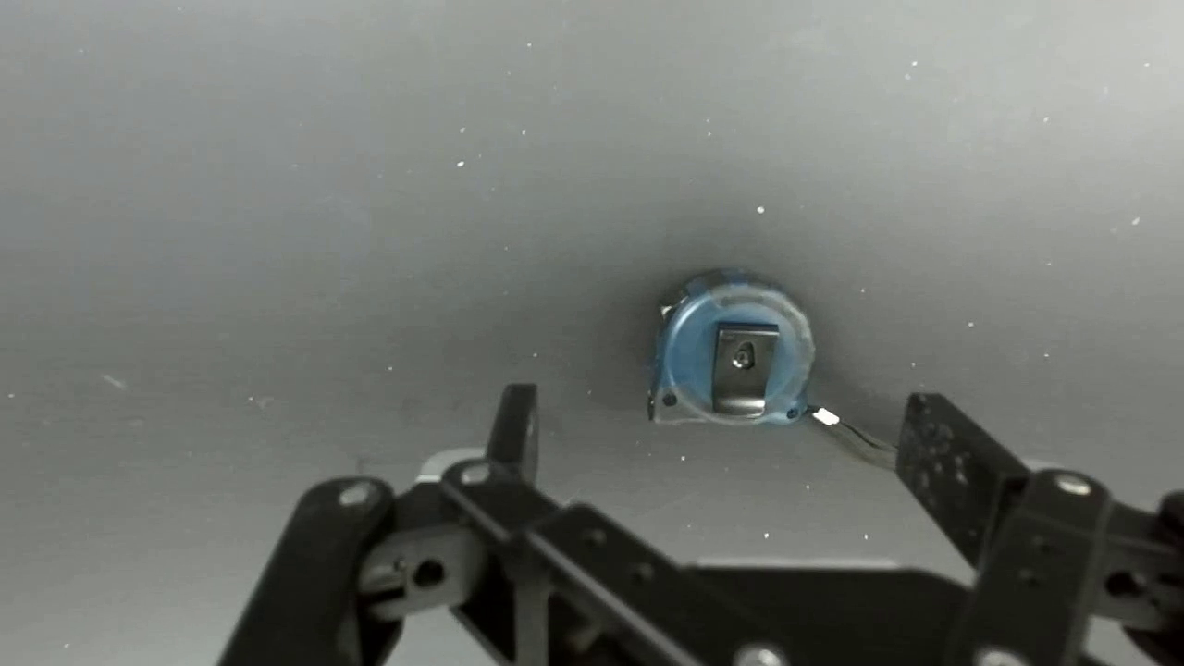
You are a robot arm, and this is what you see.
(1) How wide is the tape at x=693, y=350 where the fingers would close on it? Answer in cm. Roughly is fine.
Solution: about 6 centimetres
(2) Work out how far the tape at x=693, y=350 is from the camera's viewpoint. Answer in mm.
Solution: about 260 millimetres
